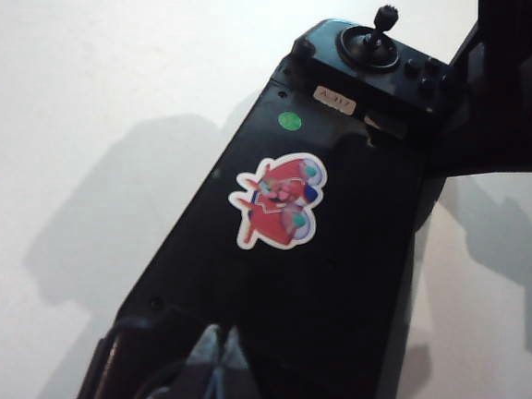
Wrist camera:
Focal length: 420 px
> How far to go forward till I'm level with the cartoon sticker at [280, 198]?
Roughly 69 millimeters.
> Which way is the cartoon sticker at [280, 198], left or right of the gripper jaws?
Pretty sure it's right.
